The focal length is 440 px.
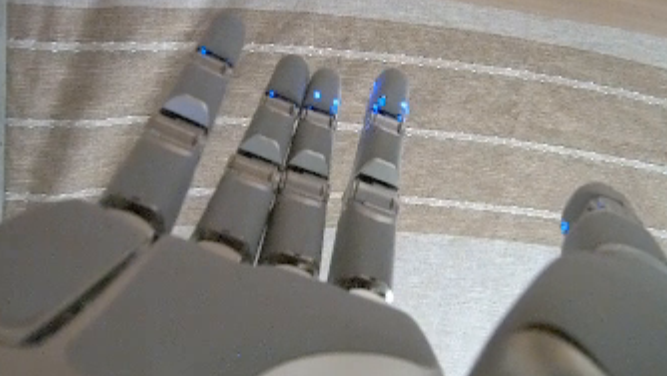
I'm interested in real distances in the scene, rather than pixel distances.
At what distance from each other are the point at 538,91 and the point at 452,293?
35.0 cm

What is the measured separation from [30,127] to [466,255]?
0.732 meters

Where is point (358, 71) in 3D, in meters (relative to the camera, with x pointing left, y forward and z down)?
(-0.041, 0.700, -0.174)

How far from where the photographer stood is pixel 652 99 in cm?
73.0

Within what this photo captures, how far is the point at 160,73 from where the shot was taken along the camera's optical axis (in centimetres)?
69.1

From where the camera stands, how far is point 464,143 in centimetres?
73.1

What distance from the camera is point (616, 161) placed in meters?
0.748

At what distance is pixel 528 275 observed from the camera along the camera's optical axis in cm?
78.4

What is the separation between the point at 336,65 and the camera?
0.698m

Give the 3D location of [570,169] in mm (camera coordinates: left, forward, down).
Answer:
(-407, 748, -31)

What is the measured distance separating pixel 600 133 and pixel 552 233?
0.176 metres

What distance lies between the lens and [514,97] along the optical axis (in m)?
0.720

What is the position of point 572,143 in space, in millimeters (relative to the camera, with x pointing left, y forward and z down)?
(-406, 739, -71)

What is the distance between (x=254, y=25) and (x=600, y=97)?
57.9 cm

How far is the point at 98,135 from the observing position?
706mm

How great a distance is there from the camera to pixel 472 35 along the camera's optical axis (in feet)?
2.287

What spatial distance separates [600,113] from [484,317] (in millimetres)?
381

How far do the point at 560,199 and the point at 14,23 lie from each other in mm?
910
